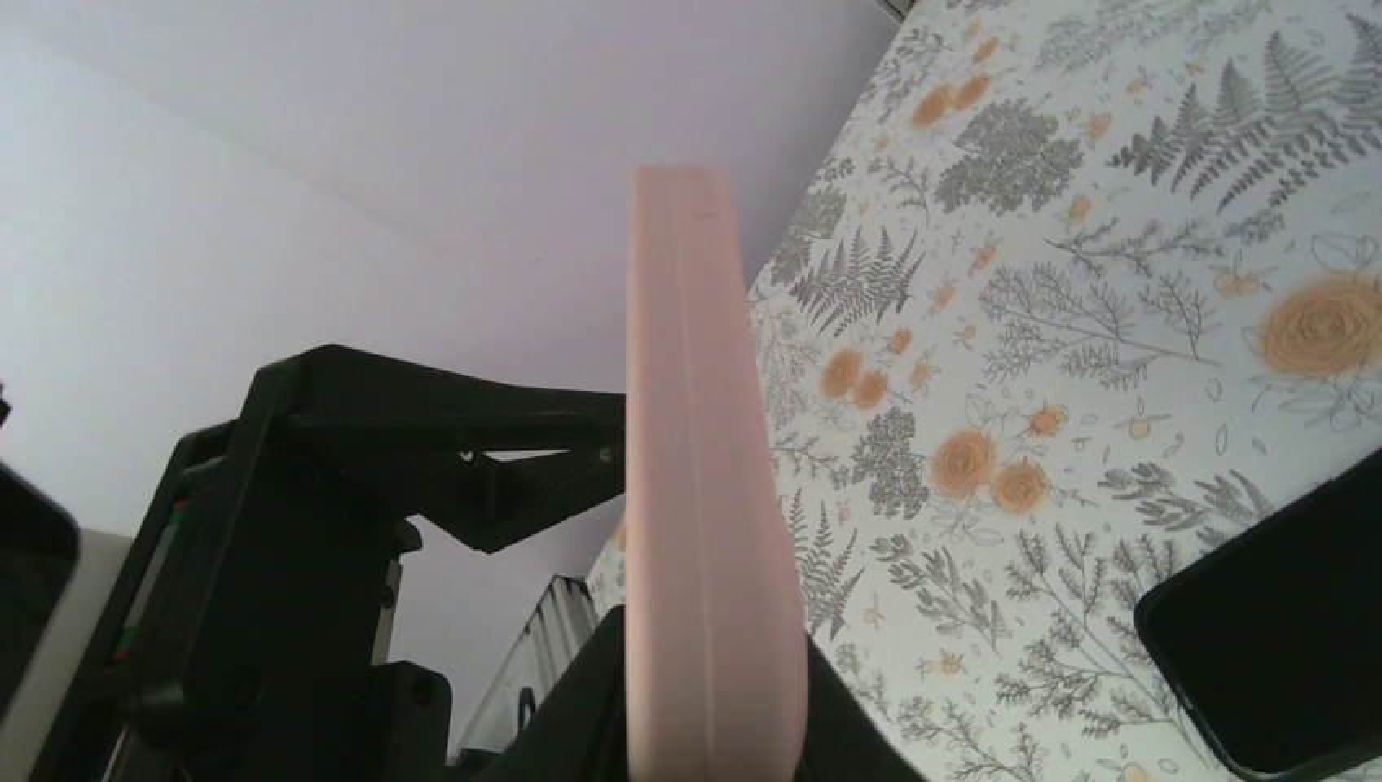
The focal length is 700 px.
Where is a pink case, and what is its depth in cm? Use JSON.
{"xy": [717, 626], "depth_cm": 4.7}
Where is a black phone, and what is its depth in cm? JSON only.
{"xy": [1258, 626], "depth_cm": 25.1}
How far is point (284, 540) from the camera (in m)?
0.132
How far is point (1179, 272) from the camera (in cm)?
34.1
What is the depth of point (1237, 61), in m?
0.360
